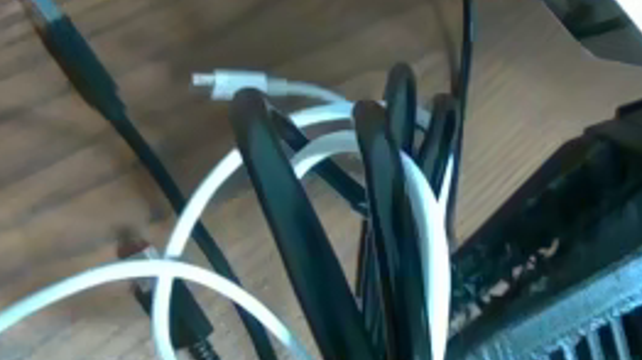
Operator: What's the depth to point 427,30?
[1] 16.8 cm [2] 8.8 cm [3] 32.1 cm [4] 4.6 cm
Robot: [3] 32.1 cm
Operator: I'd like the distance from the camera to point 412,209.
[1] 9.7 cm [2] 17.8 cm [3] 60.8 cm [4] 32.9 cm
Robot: [1] 9.7 cm
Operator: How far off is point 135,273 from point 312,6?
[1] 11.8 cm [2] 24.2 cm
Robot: [1] 11.8 cm
